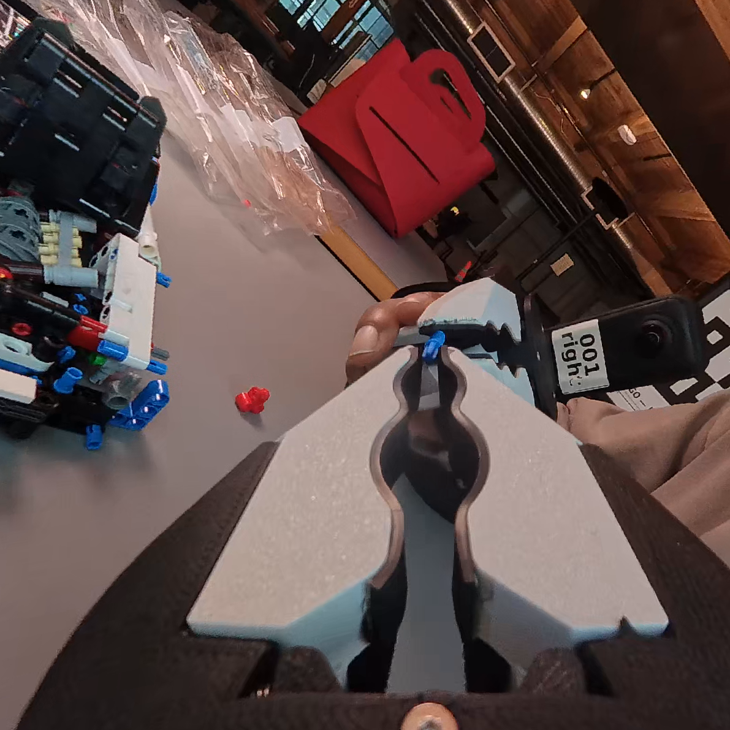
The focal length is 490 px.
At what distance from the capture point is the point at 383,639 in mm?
220

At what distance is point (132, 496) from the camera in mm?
194

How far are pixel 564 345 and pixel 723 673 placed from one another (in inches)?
9.80

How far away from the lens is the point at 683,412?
39.1 cm

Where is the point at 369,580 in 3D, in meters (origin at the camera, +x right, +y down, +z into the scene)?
(0.001, 0.031, 0.068)

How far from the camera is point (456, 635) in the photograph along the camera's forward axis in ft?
0.90

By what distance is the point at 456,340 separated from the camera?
172mm

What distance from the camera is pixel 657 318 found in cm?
24.2

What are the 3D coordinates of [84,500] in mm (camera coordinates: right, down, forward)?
(-92, 47, 179)

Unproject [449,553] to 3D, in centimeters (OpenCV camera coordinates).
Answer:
(6.4, 13.8, 34.0)

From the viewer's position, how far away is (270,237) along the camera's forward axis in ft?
1.77

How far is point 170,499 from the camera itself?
0.670ft

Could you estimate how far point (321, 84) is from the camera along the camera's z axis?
8.864ft
